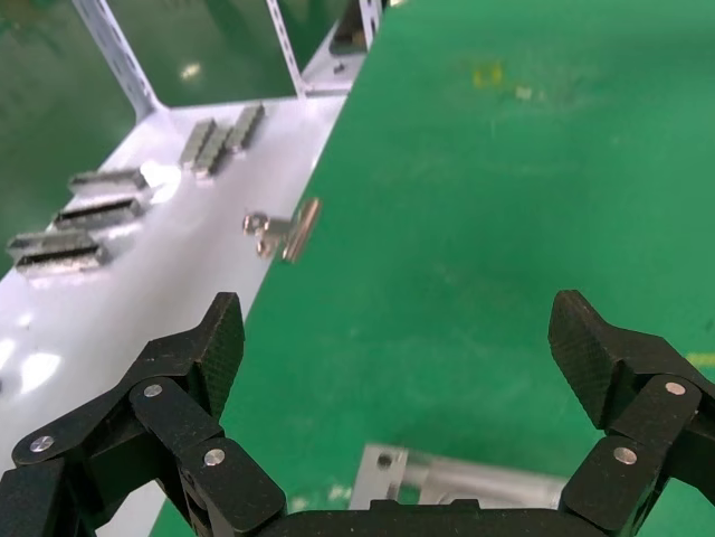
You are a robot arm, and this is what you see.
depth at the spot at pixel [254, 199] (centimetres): 69.3
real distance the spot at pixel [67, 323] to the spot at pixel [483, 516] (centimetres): 66.7
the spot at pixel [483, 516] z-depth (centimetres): 7.4
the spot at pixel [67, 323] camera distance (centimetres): 61.6
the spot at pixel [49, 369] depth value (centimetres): 57.5
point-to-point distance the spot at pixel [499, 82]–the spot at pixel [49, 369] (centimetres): 61.6
